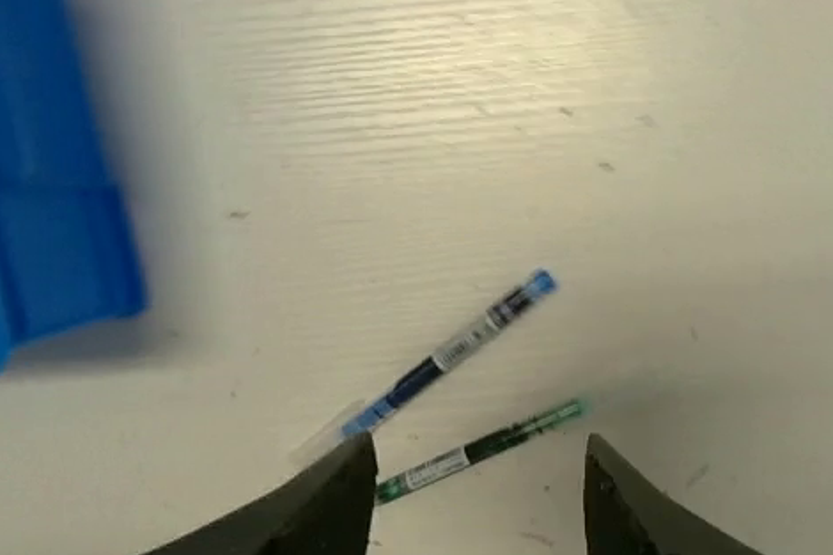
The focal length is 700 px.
Question: Give the lateral move that would center the gripper on the green pen near (516, 431).
Answer: Right: 1.0 cm.

Question: For alignment with the blue pen near (443, 357), would you move the gripper left or right?
Answer: Left.

Question: How far forward of the tool tip is the blue pen near (443, 357), along the tool axis?
Answer: 10.5 cm.

Question: how far is the green pen near (516, 431) in front of gripper along the direction its pointing
Answer: 8.5 cm.

